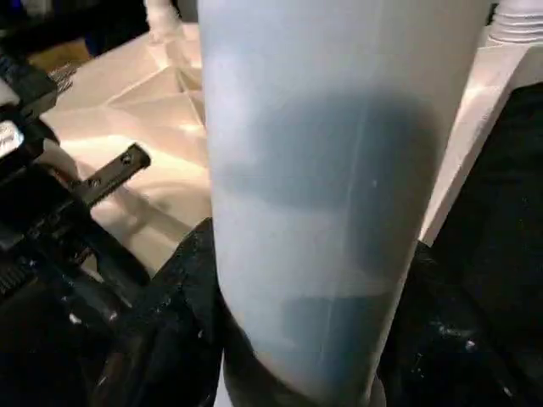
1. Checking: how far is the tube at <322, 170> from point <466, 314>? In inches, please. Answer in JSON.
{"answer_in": 1.7}
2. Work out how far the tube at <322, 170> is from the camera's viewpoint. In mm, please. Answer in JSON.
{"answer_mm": 49}
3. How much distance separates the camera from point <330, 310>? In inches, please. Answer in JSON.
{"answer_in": 2.4}
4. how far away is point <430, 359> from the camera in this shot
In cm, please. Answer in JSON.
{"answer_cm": 6.5}
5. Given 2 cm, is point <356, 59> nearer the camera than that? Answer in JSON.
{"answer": false}
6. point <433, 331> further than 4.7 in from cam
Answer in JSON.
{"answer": false}
